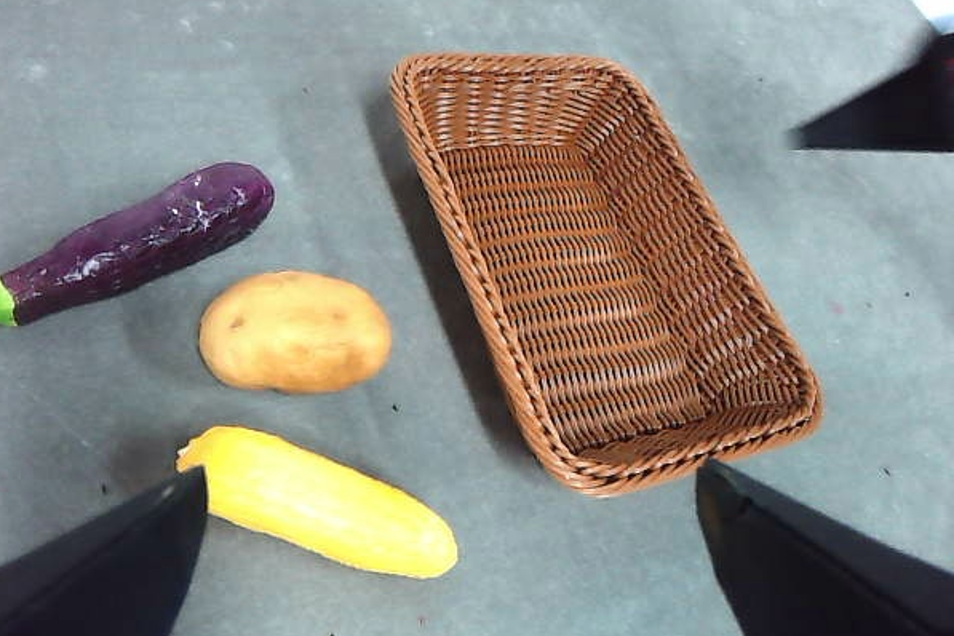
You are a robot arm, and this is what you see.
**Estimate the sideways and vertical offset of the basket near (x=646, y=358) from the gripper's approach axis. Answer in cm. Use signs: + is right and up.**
(12.4, -10.4)

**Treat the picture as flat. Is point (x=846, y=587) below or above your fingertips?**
below

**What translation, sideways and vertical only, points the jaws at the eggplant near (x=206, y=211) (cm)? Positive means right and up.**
(-13.0, 0.1)

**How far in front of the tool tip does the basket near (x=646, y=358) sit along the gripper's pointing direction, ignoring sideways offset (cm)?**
32.2

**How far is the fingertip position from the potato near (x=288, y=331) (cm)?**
22.7

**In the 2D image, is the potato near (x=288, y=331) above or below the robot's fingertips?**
above

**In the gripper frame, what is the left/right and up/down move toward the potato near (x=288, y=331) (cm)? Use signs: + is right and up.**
(-7.9, -4.5)

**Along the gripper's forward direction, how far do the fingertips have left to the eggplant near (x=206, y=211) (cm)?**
26.7

